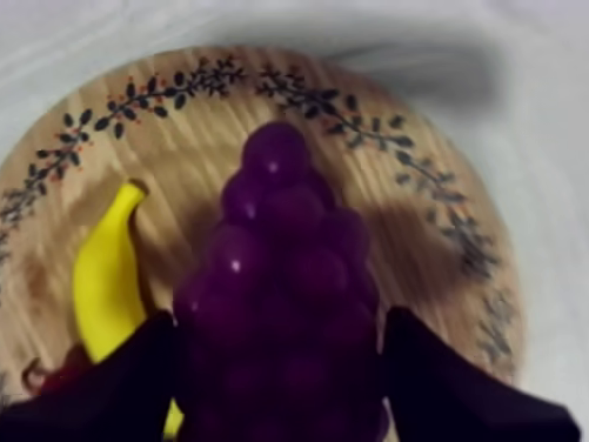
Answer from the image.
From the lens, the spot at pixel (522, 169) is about 21 centimeters away.
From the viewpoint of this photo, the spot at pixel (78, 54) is 21 centimeters away.
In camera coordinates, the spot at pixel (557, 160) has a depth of 21 centimeters.
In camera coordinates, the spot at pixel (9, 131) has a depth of 21 centimeters.
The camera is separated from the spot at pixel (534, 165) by 21 centimeters.
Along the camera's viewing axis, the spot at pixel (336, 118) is 20 centimeters out.
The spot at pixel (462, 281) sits 21 centimeters from the camera.
